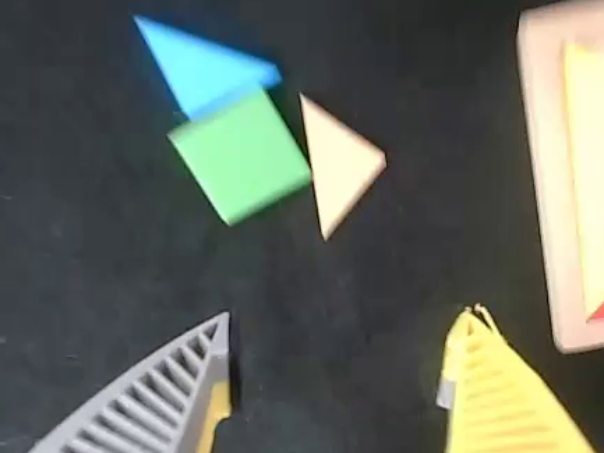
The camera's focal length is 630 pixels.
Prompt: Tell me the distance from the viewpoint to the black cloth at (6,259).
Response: around 224 millimeters

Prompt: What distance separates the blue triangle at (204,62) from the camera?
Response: around 196 millimeters

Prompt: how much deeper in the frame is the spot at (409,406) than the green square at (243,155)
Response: around 43 millimeters

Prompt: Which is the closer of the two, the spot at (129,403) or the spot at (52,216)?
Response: the spot at (129,403)

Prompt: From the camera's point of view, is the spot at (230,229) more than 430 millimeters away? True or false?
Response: false

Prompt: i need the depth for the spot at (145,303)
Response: around 230 millimeters

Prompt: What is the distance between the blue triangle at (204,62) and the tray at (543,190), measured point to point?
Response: around 119 millimeters

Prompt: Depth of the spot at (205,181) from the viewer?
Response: around 207 millimeters

